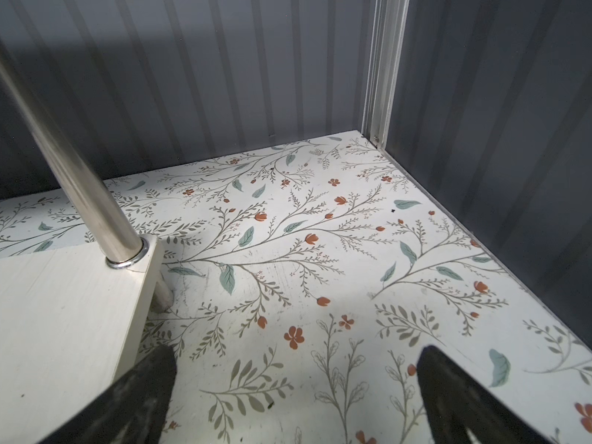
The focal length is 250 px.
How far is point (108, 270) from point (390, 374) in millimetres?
221

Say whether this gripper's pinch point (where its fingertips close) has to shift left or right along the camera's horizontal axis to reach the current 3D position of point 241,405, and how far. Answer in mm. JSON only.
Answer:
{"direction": "left", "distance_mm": 38}

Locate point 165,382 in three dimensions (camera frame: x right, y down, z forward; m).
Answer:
(-0.046, 0.054, 0.090)

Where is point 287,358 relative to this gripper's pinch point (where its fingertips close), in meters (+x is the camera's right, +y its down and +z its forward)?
(-0.006, 0.052, 0.103)

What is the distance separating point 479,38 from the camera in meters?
0.26

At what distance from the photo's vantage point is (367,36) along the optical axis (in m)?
0.40

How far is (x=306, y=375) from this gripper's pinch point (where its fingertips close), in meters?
0.11

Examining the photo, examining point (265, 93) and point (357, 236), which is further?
point (265, 93)

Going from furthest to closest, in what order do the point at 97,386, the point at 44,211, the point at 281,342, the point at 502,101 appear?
the point at 44,211, the point at 502,101, the point at 281,342, the point at 97,386

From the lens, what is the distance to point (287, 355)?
0.656ft

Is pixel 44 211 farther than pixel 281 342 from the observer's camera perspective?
Yes

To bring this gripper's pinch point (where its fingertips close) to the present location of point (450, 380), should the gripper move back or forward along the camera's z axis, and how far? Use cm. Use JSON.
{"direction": "back", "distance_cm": 1.9}

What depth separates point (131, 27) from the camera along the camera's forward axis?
327mm

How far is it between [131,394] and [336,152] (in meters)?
0.39

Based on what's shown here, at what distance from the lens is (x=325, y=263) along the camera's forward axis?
0.26 metres

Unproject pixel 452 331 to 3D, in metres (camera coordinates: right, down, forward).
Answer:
(0.126, 0.083, 0.203)

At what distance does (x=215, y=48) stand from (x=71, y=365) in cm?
38.6

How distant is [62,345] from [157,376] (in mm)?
115

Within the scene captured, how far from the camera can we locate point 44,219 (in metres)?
0.34

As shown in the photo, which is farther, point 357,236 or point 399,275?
point 357,236

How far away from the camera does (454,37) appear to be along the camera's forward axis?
29.2 cm

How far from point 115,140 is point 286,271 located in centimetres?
36.6

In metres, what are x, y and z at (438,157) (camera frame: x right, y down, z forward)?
(0.207, -0.089, 0.360)

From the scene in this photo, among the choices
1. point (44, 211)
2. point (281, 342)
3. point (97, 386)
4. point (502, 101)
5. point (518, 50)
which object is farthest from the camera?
point (44, 211)

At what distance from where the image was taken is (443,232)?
27.6 cm

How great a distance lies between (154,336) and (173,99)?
1.086 ft

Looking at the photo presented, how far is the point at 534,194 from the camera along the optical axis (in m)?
0.24
